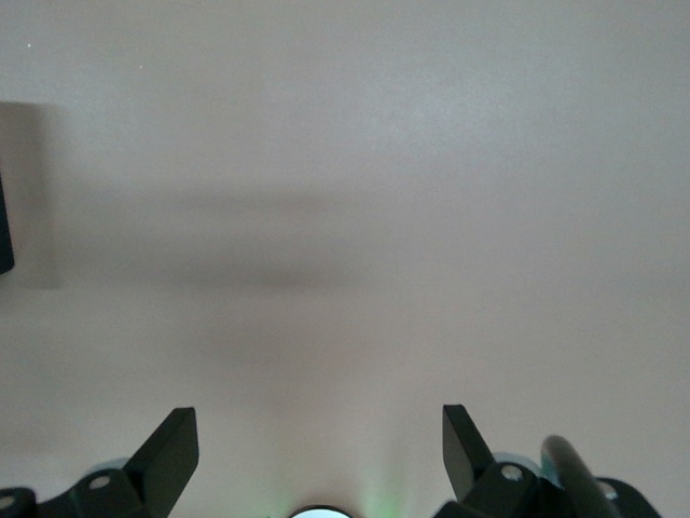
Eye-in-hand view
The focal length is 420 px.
depth of pixel <530, 237>
Reply in plain English.
=> In this image, the depth of pixel <530, 237> is roughly 564 mm.
Please tell me the depth of pixel <280, 250> as seen from the camera. Reply in plain English.
=> The camera sees pixel <280, 250> at a depth of 582 mm.
Tell me: pixel <151, 390> or pixel <498, 467>, which is nearer the camera? Reply in plain English.
=> Of pixel <151, 390> and pixel <498, 467>, the camera is closer to pixel <498, 467>.
What distance separates pixel <577, 249> from the camera? Reply in plain English.
=> The distance from the camera to pixel <577, 249> is 566 mm.
So is pixel <644, 428> further from the camera than 500 mm, would you say? (yes/no)
=> yes
Check whether the distance from the camera to pixel <596, 448> exceeds 1000 mm. (yes/no)
=> no
Please determine how far apart pixel <530, 237> and pixel <644, 428> are. Reply in plain English.
=> Pixel <530, 237> and pixel <644, 428> are 364 mm apart.
